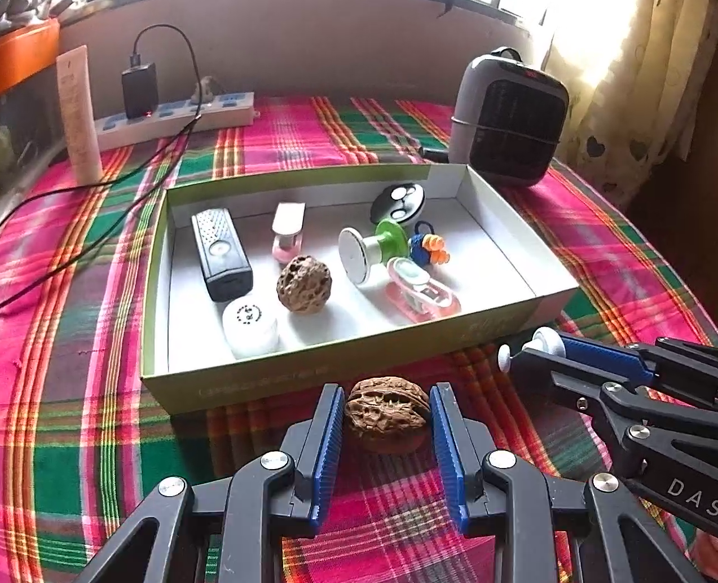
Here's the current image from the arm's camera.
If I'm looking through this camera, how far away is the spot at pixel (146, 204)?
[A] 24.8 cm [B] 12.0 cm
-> [A]
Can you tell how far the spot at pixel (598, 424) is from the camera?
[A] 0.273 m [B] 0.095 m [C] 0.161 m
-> [B]
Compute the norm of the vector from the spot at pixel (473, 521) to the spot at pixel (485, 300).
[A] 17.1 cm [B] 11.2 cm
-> [A]
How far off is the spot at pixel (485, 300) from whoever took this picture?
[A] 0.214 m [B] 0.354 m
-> [A]
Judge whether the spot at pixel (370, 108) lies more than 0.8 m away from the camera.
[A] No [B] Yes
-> [A]
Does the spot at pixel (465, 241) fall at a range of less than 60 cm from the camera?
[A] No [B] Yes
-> [B]
